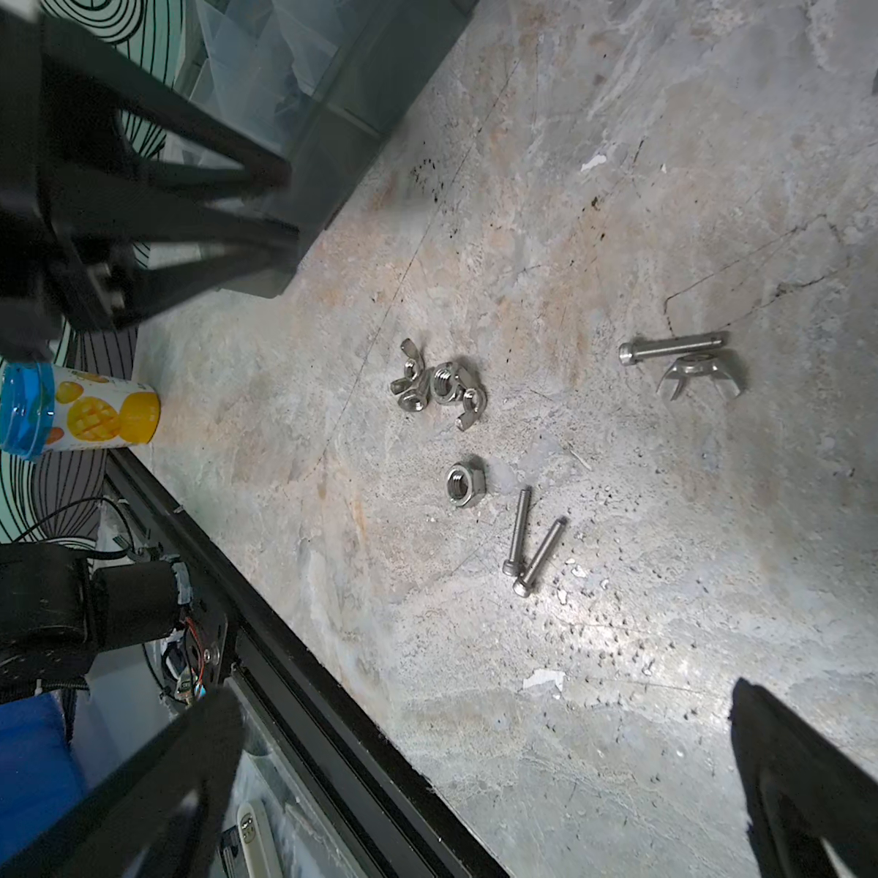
Operator: By how much should the gripper move forward to bring its tips level with the long screw at [512, 565]? Answer in a sentence.
Robot: The along-axis distance from the fingertips to the long screw at [512, 565] works out to 10.6 cm.
Operator: By how much should the gripper move forward to bring its tips level with the silver nut at [463, 477]? Answer in a sentence.
Robot: The along-axis distance from the fingertips to the silver nut at [463, 477] works out to 14.4 cm.
Operator: The long screw at [512, 565] right of the gripper?
Robot: yes
Operator: Is the pointing axis of your fingers within 1.9 cm of the silver nut at [463, 477]?
Robot: no
